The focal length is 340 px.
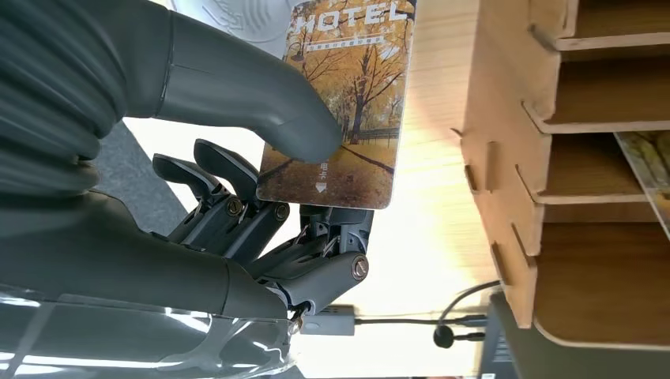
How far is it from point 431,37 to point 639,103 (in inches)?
4.45

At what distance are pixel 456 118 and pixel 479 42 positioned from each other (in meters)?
0.057

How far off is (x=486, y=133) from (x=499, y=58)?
41 millimetres

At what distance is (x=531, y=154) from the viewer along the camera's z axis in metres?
0.128

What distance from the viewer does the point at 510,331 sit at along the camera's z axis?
312 mm

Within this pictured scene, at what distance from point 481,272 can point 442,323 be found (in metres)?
0.092

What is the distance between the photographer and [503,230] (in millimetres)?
162

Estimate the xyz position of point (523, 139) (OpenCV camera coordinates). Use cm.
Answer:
(7.5, -2.2, 13.4)

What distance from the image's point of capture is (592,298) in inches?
5.79

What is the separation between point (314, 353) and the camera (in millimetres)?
478

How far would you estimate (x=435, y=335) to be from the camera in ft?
1.325

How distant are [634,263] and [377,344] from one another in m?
0.348

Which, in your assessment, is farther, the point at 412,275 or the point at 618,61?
the point at 412,275

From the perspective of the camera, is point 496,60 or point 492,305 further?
point 492,305

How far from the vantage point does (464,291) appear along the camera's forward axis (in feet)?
1.216

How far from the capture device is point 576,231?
17.8 cm

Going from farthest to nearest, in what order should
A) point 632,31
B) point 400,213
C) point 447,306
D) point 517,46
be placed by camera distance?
point 447,306, point 400,213, point 517,46, point 632,31

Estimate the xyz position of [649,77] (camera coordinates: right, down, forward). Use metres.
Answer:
(0.124, -0.046, 0.133)

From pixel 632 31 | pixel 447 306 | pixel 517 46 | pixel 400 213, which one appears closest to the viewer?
pixel 632 31

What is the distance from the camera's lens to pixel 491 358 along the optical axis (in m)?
0.447

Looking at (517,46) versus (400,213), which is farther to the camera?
(400,213)

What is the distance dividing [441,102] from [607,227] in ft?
0.389

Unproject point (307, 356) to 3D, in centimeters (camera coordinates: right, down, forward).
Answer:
(-3.8, 23.4, 48.6)
